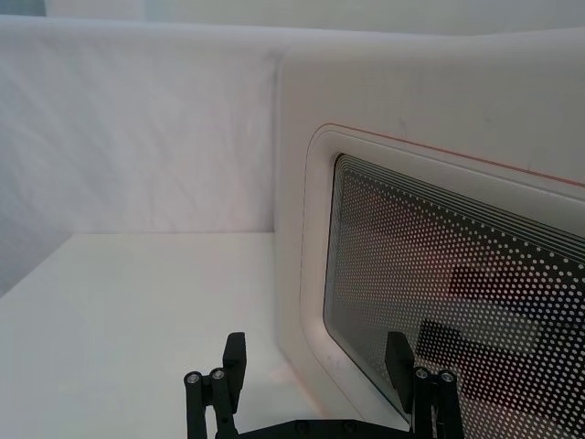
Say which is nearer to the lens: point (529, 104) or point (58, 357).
point (529, 104)

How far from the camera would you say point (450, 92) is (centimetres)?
about 13.6 centimeters

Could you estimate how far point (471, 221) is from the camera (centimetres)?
about 14.4 centimeters

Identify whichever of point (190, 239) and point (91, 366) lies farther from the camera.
point (190, 239)

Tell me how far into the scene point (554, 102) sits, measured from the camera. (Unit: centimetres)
about 10.5 centimeters

